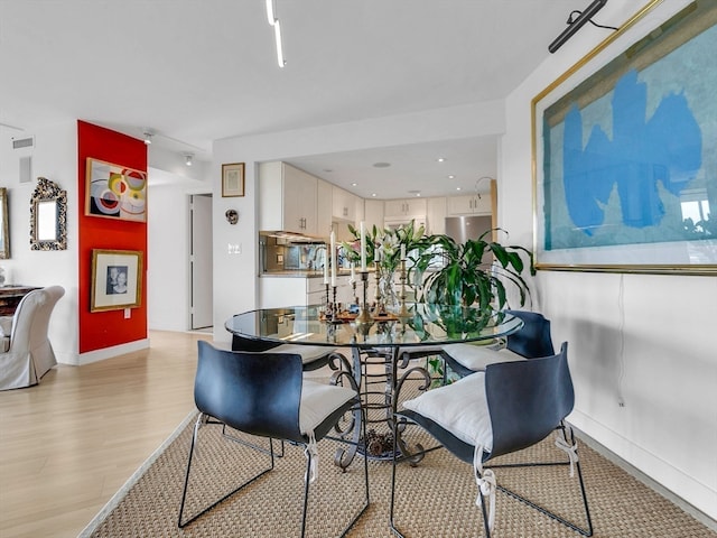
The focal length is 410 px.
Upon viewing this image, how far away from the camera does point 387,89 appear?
3.31 metres

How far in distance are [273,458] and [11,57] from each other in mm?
3173

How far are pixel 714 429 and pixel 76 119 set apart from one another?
17.1ft

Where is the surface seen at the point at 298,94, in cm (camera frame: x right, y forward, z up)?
(-50, 341, 145)

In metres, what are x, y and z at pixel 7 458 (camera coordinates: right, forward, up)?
(-1.85, 2.15, -1.00)

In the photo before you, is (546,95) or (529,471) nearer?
(529,471)

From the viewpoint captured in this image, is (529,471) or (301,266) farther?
(301,266)

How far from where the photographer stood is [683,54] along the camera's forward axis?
5.62 ft

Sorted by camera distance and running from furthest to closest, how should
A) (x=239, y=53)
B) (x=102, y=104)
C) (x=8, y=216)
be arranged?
1. (x=8, y=216)
2. (x=102, y=104)
3. (x=239, y=53)

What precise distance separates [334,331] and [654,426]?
157 cm

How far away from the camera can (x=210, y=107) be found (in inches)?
144

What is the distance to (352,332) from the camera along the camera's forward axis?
6.03 feet

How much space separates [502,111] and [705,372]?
2581 millimetres

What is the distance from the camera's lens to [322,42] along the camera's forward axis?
2.60 metres

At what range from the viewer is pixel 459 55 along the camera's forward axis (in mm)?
2783

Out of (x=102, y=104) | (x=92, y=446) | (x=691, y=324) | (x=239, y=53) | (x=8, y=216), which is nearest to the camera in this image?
(x=691, y=324)

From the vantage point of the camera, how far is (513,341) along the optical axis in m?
2.41

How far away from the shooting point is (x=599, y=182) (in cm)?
225

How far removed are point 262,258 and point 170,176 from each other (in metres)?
1.97

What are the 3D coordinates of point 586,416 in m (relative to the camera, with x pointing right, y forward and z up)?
(1.36, 2.44, -0.88)

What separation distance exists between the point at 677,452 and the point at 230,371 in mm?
1941

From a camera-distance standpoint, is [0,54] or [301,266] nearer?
[0,54]

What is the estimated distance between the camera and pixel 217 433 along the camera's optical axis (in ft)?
8.15
